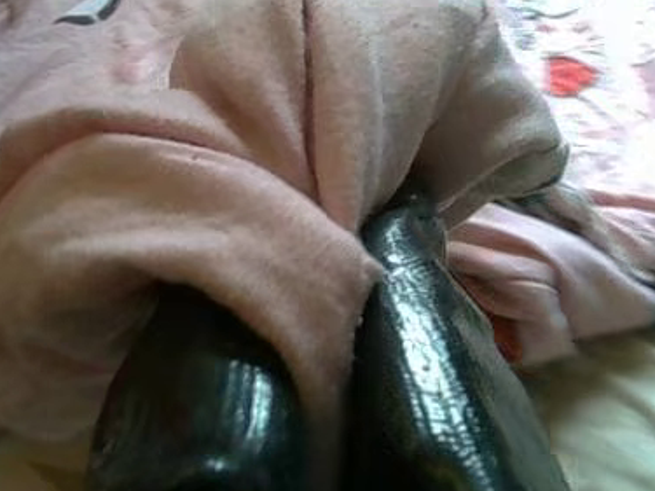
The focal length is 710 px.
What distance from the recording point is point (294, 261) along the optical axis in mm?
60

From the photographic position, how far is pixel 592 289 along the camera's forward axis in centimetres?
40.5

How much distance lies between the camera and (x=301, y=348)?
0.058 meters

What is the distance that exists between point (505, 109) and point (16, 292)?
0.074m

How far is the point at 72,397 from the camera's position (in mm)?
81

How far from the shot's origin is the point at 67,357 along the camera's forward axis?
7.3cm

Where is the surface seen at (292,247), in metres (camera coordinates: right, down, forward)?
(-0.003, 0.000, 0.061)

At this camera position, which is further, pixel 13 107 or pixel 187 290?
pixel 13 107

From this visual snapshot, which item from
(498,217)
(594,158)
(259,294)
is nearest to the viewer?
(259,294)

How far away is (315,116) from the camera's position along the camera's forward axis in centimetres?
7.7

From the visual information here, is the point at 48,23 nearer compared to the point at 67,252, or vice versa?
the point at 67,252

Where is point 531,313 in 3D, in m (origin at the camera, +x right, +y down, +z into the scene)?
(0.106, 0.035, 0.377)

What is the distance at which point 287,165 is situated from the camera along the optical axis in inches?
2.85

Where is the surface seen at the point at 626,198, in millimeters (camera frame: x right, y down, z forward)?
(187, -30, 452)

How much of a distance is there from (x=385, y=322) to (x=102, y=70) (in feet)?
1.941

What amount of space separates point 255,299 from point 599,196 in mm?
434

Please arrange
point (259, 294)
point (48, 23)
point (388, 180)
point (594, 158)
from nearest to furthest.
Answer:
1. point (259, 294)
2. point (388, 180)
3. point (594, 158)
4. point (48, 23)

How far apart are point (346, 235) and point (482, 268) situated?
32.1cm

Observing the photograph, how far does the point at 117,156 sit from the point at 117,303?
1.5 centimetres

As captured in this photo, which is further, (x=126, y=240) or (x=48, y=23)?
(x=48, y=23)

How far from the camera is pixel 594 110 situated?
58.6 cm

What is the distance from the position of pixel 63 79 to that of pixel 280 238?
0.576 metres

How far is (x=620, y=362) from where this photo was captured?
42.5 centimetres
